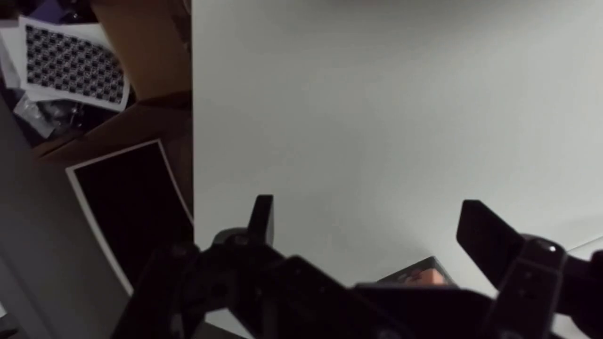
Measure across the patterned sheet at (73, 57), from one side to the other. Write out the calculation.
Real size ≈ 20.4 cm
Opposite edges: (63, 97), (79, 35)
Apparent size = √((79 - 63)² + (97 - 35)²) = 64 px
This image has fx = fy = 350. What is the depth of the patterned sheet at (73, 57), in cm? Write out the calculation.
Distance = focal length · real size / apparent size = 350 · 20.4 / 64 = 111.6 cm
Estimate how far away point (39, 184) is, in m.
1.499
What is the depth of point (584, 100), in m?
0.456
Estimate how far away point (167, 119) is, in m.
1.441
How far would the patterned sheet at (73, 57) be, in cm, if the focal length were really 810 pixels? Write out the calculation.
Distance = focal length · real size / apparent size = 810 · 20.4 / 64 = 258.2 cm
